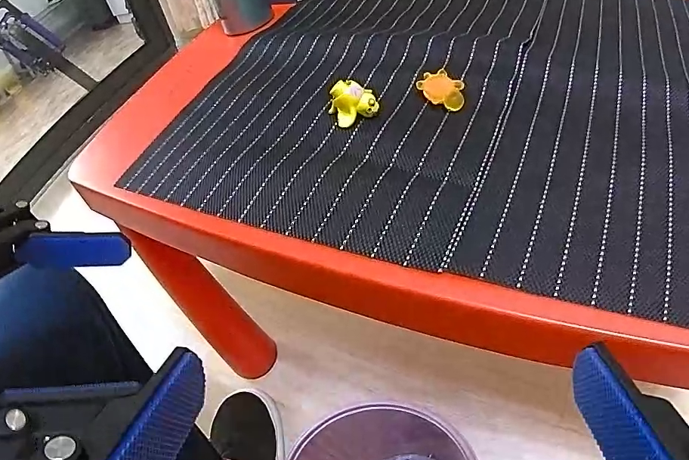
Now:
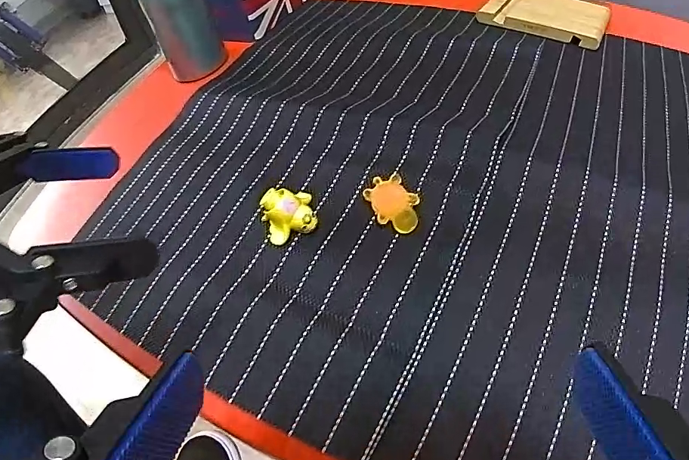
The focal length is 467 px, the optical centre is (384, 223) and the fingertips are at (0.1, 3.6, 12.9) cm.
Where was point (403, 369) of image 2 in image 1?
[467, 199]
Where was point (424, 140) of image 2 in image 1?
[461, 50]
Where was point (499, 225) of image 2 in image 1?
[530, 104]
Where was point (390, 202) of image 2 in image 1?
[440, 88]
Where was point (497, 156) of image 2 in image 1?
[522, 58]
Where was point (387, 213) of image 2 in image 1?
[438, 96]
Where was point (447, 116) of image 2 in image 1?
[477, 36]
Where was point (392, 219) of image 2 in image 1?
[443, 100]
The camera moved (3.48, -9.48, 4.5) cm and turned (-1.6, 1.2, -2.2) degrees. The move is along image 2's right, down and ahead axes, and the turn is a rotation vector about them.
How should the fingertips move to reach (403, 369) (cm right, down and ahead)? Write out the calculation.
Match in image 1: (467, 199)
Lens distortion: small
With the camera's turn undone = (467, 199) rotated by (1.6, -1.2, 2.2) degrees = (458, 189)
Disparity in y = 189 - 369 = -180 px
Pixels from centre = 189 - 223 = -34 px
Depth = (focal length * move down - pixels from centre * move ahead) / disparity = (467 * (-9.48) - (-34) * 4.5) / (-180) = (-4427.16 - (-153)) / (-180) = -4274.16 / (-180) = 23.7 cm
Right of the camera ~ 1.0 cm
Down from the camera ~ 7.7 cm
From the fingertips = (right, down, depth) - fingertips = (1.0, 7.7, 23.7) - (0.1, 3.6, 12.9) = (0.9, 4.1, 10.8) cm
Would the fingertips close on that exact spot? no
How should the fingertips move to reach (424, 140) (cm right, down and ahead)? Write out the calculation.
Match in image 1: (461, 50)
Lens distortion: too large to triangulate
Depth ~ 32.3 cm
Right of the camera = (x - centre x) * depth / focal length = (424 - 384) * 32.3 / 467 = 2.8 cm
Down from the camera = (y - centre y) * depth / focal length = (140 - 223) * 32.3 / 467 = -5.7 cm
From the fingertips = (right, down, depth) - fingertips = (2.8, -5.7, 32.3) - (0.1, 3.6, 12.9) = (2.7, -9.3, 19.4) cm
Would the fingertips close on that exact spot? no
